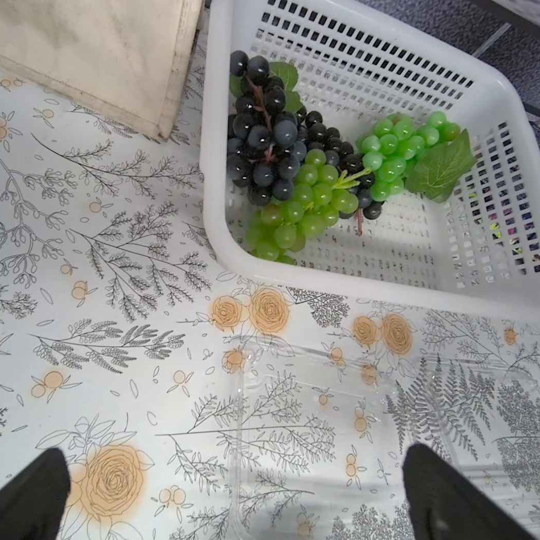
With pixel x growing to the right, is the gripper's x-coordinate smaller or larger than the green leaf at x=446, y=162's in the camera image? smaller
Trimming one side off the image so that the green leaf stays in, which side goes, the right or left? left
